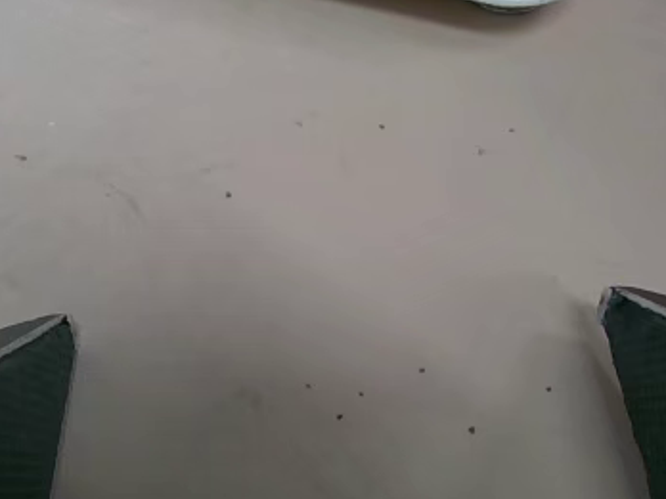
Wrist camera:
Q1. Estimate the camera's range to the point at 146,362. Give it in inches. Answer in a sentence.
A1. The depth is 4.1 inches.

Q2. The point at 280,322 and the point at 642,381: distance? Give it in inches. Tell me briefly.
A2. Looks like 1.9 inches.

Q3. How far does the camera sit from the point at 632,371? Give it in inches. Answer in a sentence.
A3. The camera is 3.6 inches from the point at 632,371.

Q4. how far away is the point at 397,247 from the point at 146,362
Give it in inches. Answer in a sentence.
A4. My estimate is 1.6 inches.

